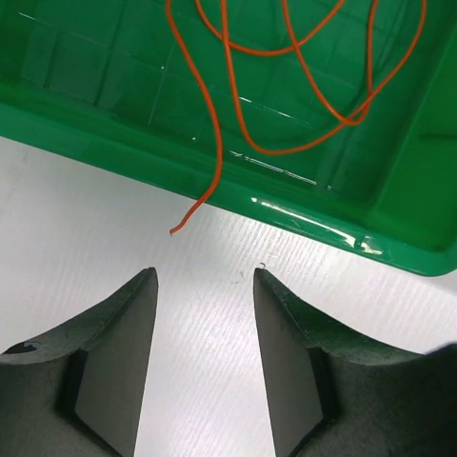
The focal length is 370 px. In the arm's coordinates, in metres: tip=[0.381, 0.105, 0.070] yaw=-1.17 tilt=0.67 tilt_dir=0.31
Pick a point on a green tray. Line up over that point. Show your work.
Green tray: pixel (82, 80)
Where the gripper would land: (197, 241)
Gap right in the image ≈ -0.057 m
Gap up in the image ≈ 0.084 m
Image right, in the arm's axes = (cos(yaw), sin(yaw)) = (cos(-1.17), sin(-1.17)) = (0.390, -0.921)
Image up, in the arm's axes = (-sin(yaw), cos(yaw)) = (0.921, 0.390)
Move = gap right × image right + gap up × image up = -0.057 × (0.390, -0.921) + 0.084 × (0.921, 0.390) = (0.055, 0.085) m
Target = tip + move = (0.381, 0.105) + (0.055, 0.085) = (0.436, 0.190) m
Distance to move = √(0.055² + 0.085²) = 0.101 m
Already lined up (within 0.02 m)? 0.101 ≥ 0.02, so no
